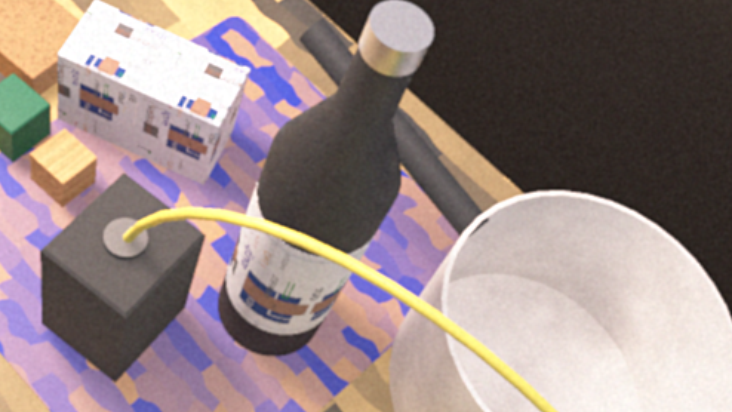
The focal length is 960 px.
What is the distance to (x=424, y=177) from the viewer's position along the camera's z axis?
2.092ft

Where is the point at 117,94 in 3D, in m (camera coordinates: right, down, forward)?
(-0.174, -0.079, 0.670)

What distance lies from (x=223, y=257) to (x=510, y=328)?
221 millimetres

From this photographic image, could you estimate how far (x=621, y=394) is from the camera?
0.73 meters

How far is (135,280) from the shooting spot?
0.55 meters

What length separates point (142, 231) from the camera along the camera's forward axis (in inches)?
22.14

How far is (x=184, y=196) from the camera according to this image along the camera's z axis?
715mm

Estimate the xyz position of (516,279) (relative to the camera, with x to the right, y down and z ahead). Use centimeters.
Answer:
(11.5, 5.7, 75.7)

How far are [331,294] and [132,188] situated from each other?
13.9 cm

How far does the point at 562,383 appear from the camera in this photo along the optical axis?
2.364ft

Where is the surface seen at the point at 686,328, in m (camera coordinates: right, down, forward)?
(0.219, 0.085, 0.685)

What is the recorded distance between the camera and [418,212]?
0.77m

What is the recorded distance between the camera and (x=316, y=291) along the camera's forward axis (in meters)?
0.58

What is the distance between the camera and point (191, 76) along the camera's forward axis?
0.68 meters
